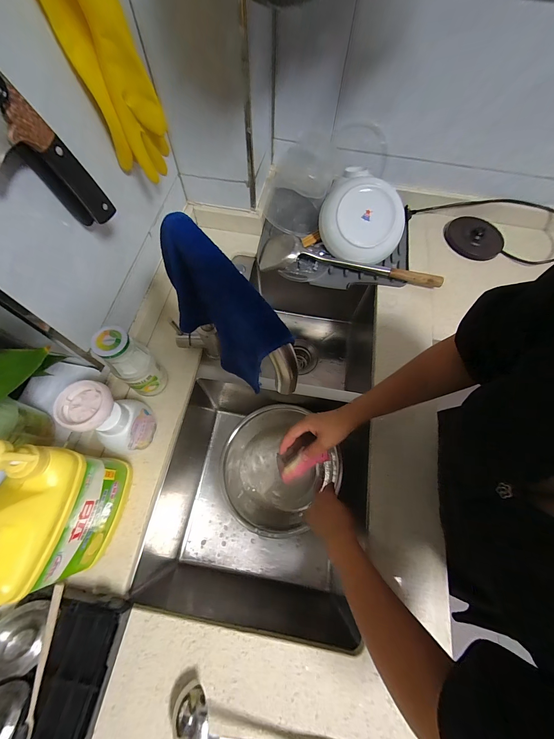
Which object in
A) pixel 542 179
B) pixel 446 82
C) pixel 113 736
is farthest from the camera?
pixel 542 179

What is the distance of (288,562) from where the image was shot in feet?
1.994

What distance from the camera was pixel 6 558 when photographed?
26.6 centimetres

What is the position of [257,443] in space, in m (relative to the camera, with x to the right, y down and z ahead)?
(-0.048, 0.181, 0.679)

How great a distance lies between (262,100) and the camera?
1.935 feet

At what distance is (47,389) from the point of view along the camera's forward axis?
1.417 feet

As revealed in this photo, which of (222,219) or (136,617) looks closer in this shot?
(136,617)

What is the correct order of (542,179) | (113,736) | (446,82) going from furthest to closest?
(542,179)
(446,82)
(113,736)

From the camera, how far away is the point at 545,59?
1.657 feet

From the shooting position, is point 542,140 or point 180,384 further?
point 542,140

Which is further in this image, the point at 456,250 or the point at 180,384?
the point at 456,250

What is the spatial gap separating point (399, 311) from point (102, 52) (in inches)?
23.93

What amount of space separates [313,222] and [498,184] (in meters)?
0.461

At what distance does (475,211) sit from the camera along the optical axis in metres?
0.729

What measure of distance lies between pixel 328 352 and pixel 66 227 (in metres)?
0.690

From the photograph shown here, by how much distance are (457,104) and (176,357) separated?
780 mm

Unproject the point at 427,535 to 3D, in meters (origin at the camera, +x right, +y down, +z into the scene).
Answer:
(0.241, 0.266, 0.445)

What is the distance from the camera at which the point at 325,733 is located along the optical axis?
1.166 feet

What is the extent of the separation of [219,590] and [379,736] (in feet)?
0.969

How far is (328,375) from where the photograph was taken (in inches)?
30.16

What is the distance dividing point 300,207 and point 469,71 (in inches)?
15.44

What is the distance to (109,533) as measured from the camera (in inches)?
15.76

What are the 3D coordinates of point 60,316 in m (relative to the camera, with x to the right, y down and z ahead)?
(-0.291, -0.072, 0.375)
